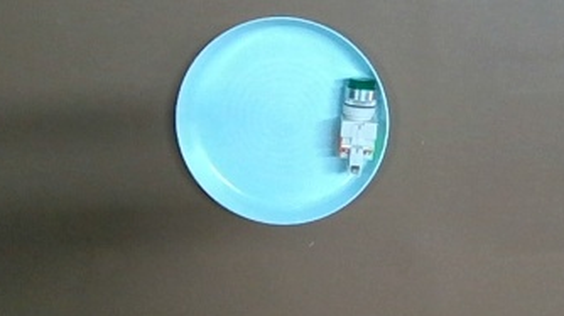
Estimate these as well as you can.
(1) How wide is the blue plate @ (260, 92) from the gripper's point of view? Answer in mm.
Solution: 184mm.
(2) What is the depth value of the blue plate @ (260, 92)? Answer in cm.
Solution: 57.7cm.
